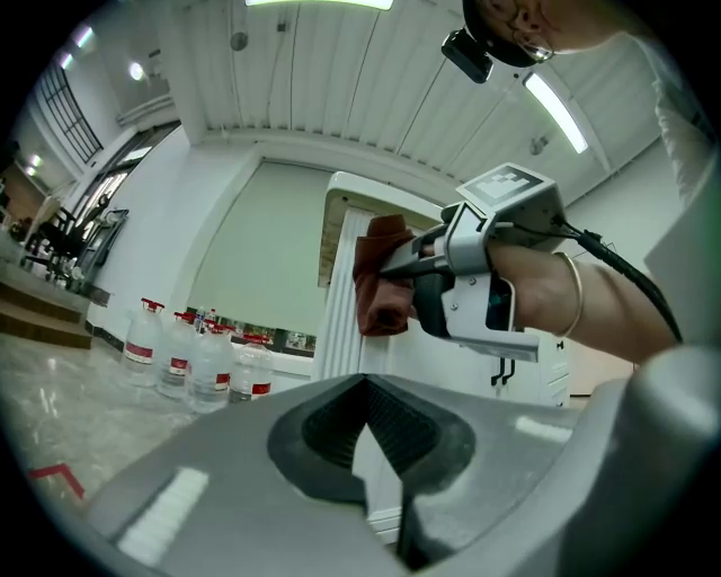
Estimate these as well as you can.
* **depth at the spot at pixel (489, 286):** 3.7 in
* **the spot at pixel (489, 286) to the spot at pixel (221, 198) straight line:** 82.3 in
* **the spot at pixel (464, 362) camera distance:** 10.1 in
